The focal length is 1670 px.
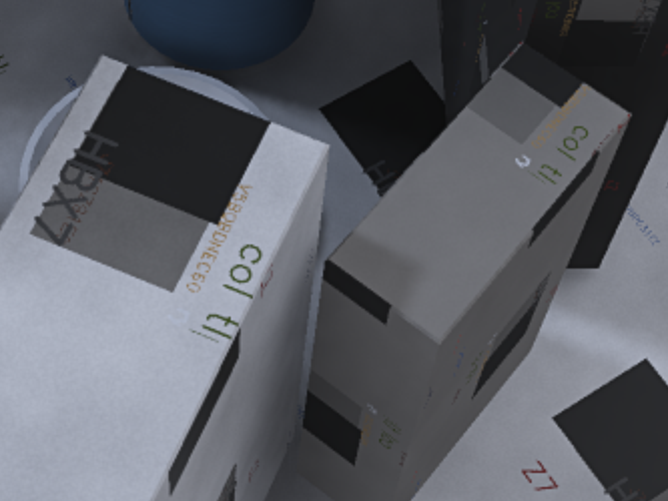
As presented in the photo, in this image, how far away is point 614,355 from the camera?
0.613 meters

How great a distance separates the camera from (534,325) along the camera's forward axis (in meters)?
0.573

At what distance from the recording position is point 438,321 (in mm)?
430

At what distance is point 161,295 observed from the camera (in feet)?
1.273

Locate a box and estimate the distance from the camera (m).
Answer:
(450, 283), 0.435 m

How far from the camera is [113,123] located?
40.8 cm

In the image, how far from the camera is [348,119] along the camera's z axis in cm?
65.1

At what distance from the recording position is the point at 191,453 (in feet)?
1.280
